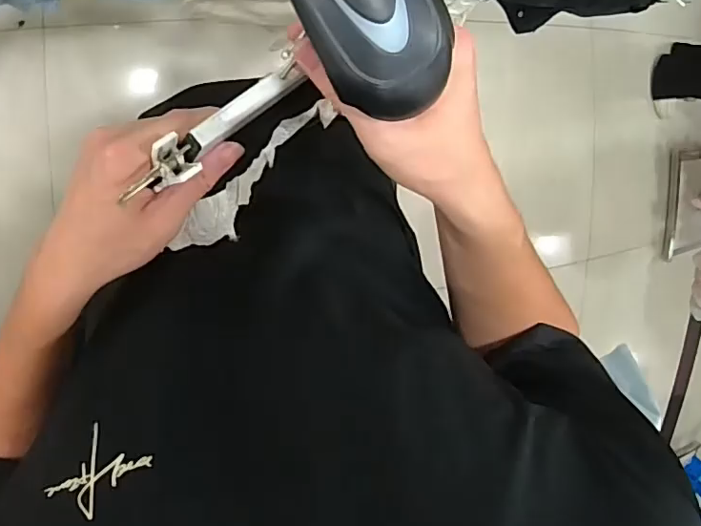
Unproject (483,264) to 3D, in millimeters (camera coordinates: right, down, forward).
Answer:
(91, 4, 397)

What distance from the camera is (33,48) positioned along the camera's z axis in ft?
4.09

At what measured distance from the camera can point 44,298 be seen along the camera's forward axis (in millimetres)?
347

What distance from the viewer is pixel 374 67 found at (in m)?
0.27

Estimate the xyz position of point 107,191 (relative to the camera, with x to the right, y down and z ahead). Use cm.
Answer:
(-14.0, -4.0, 31.7)

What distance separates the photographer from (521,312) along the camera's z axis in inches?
16.82

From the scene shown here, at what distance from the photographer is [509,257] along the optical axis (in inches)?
15.39

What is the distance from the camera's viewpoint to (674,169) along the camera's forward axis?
7.133ft

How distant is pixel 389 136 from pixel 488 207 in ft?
0.29

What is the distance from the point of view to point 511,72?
5.364ft

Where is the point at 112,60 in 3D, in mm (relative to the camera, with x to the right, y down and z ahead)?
(-636, -546, 1425)

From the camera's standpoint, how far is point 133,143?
321 millimetres

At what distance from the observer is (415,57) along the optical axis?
26.7 centimetres
